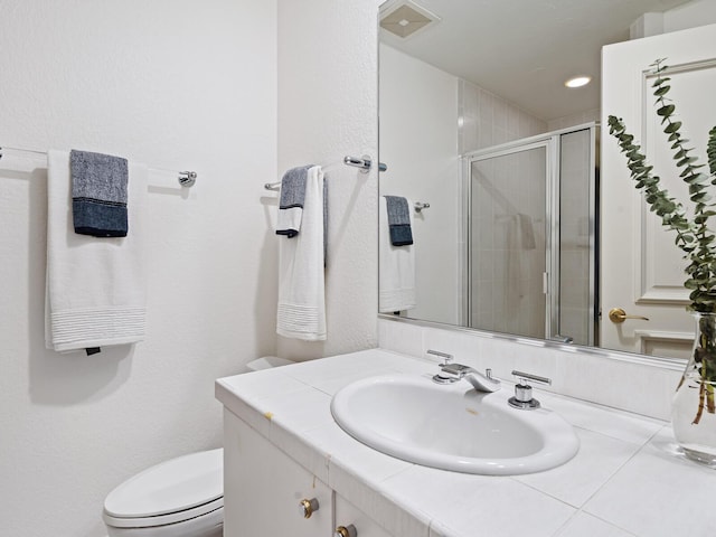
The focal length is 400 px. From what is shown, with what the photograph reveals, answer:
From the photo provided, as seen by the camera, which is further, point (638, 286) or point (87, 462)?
point (87, 462)

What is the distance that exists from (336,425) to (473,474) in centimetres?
26

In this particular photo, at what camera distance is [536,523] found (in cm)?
45

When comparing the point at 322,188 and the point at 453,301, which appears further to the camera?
the point at 322,188

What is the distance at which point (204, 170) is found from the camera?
64.5 inches

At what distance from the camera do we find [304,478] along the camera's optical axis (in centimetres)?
68

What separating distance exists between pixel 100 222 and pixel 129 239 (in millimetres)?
116

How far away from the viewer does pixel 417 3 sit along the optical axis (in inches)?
48.3

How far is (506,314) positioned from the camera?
989 millimetres

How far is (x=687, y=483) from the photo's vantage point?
0.52 m

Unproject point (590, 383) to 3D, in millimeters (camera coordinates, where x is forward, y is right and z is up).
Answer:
(815, 473, -233)

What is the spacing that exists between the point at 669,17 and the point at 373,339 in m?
1.09

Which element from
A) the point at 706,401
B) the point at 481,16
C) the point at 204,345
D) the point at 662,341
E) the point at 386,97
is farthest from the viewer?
the point at 204,345

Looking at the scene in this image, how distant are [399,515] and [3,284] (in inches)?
54.9

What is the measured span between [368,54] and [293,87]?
469mm

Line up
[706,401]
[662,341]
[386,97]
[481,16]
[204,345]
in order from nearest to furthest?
[706,401] < [662,341] < [481,16] < [386,97] < [204,345]

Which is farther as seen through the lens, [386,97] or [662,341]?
[386,97]

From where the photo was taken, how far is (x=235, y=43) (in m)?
1.71

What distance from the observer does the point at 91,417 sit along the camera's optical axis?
138 centimetres

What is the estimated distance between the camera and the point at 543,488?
52 cm

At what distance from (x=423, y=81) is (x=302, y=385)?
0.96 meters

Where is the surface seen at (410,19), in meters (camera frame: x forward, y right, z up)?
(1.25, 0.16, 0.78)

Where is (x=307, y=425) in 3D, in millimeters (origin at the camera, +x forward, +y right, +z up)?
(720, -91, -282)
